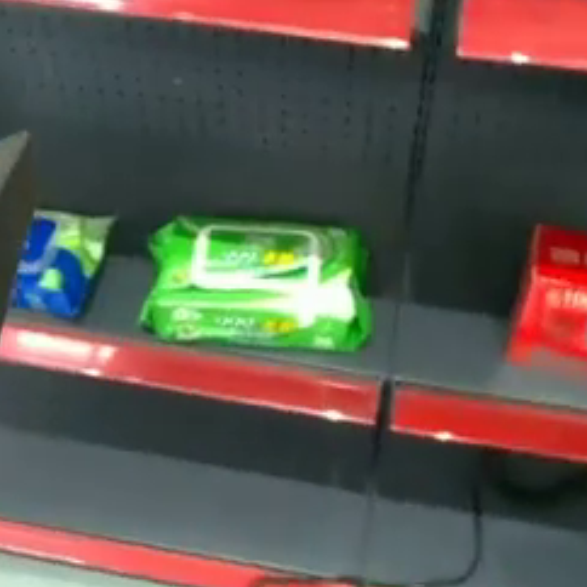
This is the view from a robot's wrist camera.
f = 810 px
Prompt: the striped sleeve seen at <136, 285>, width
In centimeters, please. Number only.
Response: no striped sleeve in view

